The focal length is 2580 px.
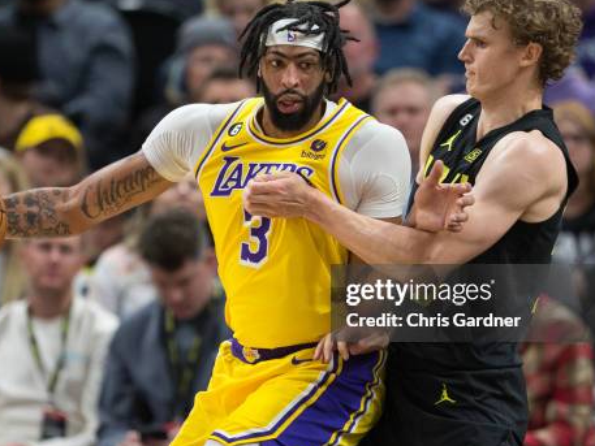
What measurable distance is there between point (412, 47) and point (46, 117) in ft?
10.8

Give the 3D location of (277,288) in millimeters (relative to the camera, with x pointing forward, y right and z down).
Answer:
(9996, -76, 252)

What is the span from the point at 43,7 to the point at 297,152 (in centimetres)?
998

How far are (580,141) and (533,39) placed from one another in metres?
6.72

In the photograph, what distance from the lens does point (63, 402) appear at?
14.7m

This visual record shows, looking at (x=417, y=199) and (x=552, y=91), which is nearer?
(x=417, y=199)

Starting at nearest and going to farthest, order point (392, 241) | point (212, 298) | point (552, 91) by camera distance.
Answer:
point (392, 241)
point (212, 298)
point (552, 91)

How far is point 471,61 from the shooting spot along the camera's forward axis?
10.3m

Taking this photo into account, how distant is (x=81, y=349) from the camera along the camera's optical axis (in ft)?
48.6

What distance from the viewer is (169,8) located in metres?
20.9

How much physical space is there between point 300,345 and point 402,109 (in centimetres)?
651

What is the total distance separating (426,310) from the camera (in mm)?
10248

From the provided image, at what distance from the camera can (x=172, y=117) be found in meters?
10.6

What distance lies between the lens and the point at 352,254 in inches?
401

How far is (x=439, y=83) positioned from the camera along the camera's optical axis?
57.6 ft

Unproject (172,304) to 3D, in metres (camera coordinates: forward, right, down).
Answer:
(14.12, -0.68, 0.45)

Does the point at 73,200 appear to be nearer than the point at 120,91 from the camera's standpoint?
Yes

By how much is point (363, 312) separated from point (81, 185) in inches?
65.1

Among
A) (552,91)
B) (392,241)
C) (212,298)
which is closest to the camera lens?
(392,241)

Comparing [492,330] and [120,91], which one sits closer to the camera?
[492,330]

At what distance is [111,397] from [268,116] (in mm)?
4428

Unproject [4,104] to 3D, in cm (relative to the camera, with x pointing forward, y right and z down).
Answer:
(1842, -210, -85)

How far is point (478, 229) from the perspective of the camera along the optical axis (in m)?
9.76
